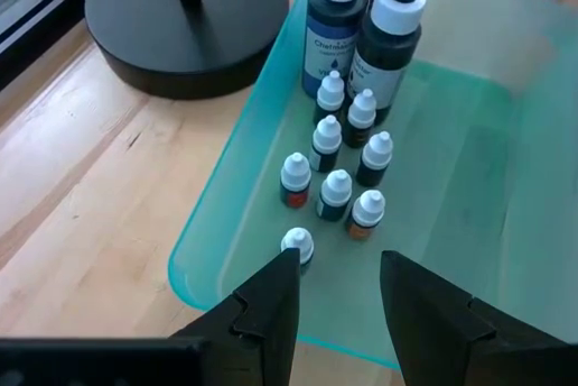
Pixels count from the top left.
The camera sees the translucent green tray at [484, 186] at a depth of 26 centimetres.
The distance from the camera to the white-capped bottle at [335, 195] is 21 centimetres.
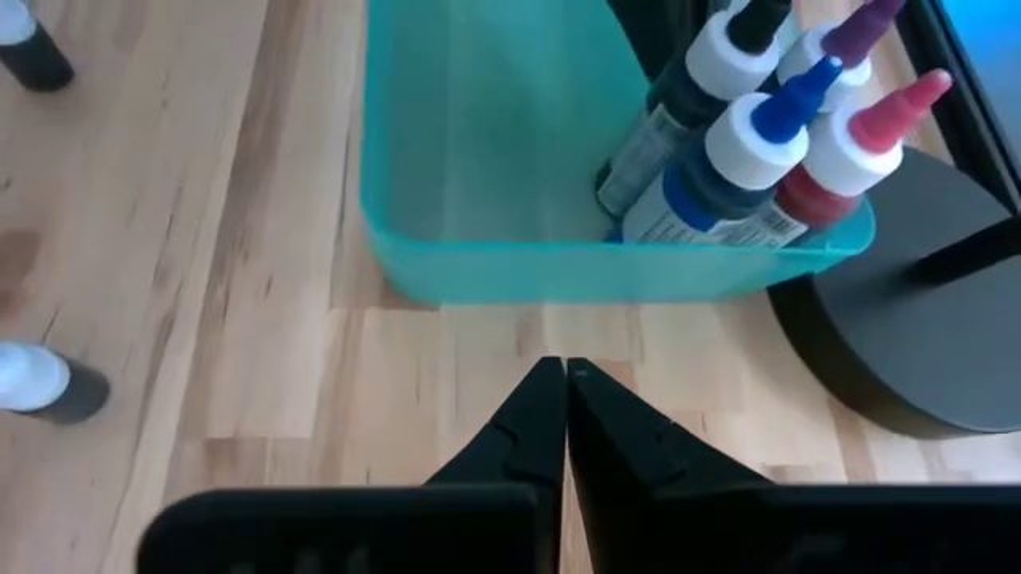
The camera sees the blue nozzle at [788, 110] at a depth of 14 centimetres.
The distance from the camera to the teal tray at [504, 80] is 27 centimetres.
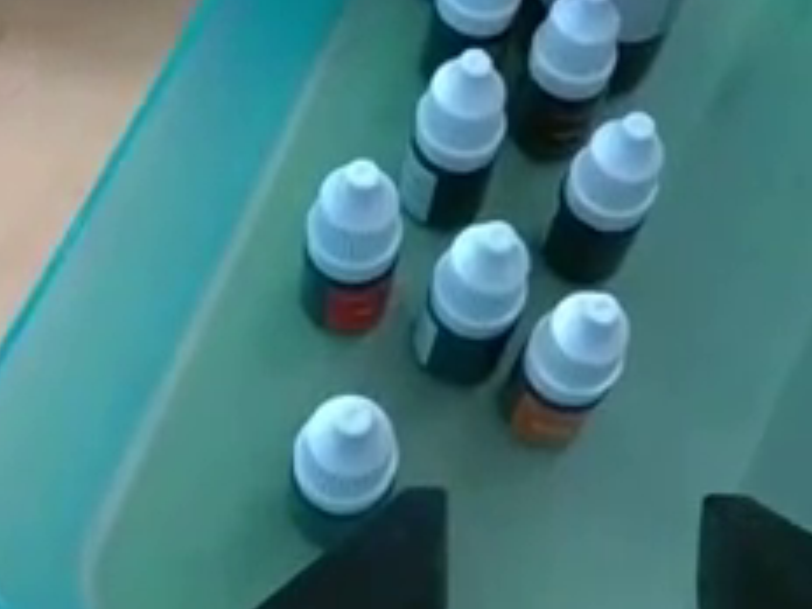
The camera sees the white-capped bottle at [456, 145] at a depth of 22 centimetres.
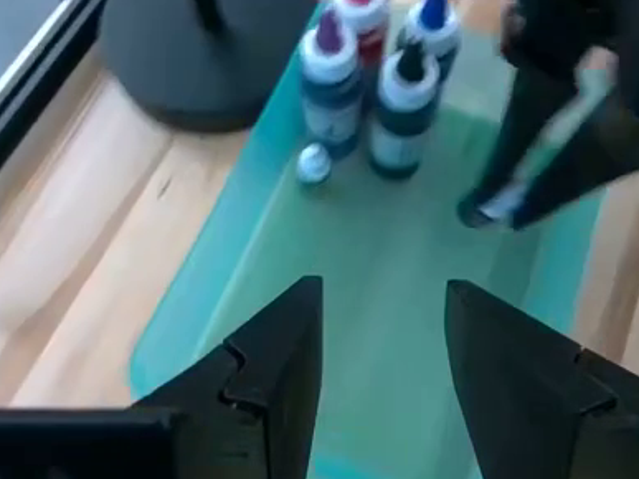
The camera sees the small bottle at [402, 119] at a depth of 28 centimetres.
